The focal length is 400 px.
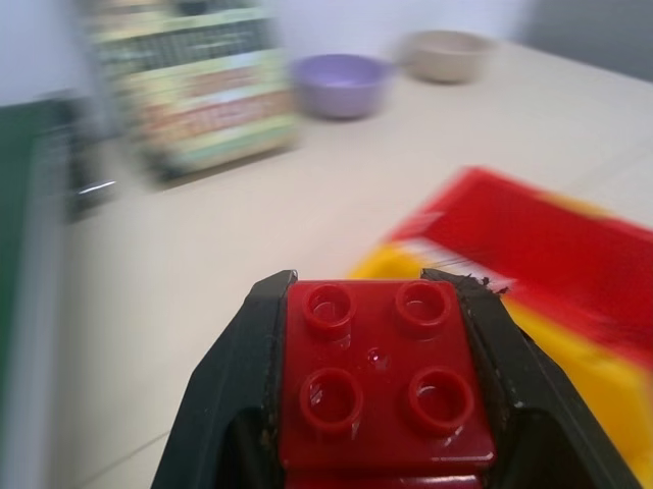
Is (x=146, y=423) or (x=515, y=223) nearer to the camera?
(x=146, y=423)

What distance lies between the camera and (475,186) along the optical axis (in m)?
0.302

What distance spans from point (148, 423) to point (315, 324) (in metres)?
0.220

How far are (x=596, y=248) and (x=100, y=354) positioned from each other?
0.344 m

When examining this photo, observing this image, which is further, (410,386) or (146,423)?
(146,423)

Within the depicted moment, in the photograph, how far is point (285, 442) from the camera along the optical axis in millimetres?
61

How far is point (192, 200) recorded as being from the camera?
0.409 m

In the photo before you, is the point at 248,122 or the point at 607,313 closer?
the point at 607,313

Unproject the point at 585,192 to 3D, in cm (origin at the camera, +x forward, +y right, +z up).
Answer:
(42.9, 27.8, 5.8)

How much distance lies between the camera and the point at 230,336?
0.071 m

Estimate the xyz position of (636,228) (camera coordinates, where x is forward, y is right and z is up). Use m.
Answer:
(0.250, 0.195, 0.011)

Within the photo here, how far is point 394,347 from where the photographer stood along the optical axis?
0.070m

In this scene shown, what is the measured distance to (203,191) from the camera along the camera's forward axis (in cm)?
42.1

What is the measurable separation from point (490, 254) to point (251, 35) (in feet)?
1.107

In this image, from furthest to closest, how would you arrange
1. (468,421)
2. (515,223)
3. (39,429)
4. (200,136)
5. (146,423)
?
(200,136), (515,223), (146,423), (39,429), (468,421)

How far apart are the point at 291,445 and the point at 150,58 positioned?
1.393 ft

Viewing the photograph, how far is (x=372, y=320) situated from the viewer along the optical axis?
0.074 meters

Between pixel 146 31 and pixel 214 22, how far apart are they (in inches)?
2.74

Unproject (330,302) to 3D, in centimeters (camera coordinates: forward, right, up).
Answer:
(7.8, 0.1, -1.1)

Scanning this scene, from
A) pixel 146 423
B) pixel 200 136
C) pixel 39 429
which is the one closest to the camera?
pixel 39 429

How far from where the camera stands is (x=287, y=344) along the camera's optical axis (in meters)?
0.071

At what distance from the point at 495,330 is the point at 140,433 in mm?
237

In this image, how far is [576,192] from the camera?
1.406 feet
